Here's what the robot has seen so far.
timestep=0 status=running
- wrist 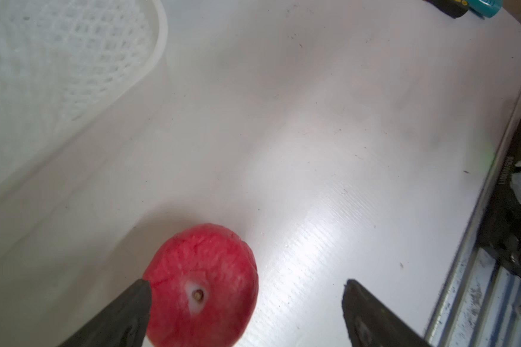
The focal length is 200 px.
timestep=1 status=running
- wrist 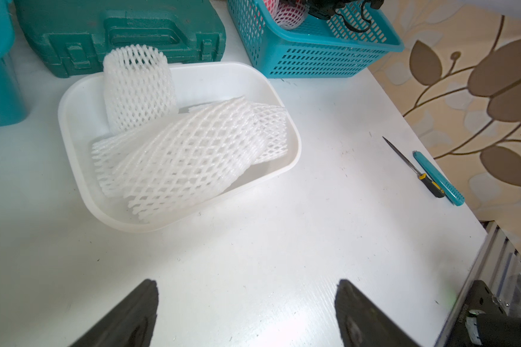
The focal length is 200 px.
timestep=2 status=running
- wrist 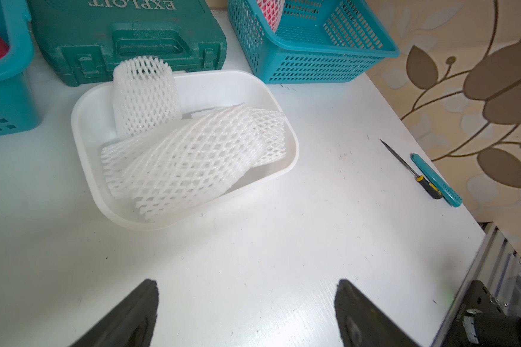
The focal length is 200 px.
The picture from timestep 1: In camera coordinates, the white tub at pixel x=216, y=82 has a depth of 0.29 m.
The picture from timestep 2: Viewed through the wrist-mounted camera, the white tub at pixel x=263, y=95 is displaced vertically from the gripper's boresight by 0.06 m up.
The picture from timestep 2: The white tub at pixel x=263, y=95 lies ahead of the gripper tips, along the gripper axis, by 0.25 m.
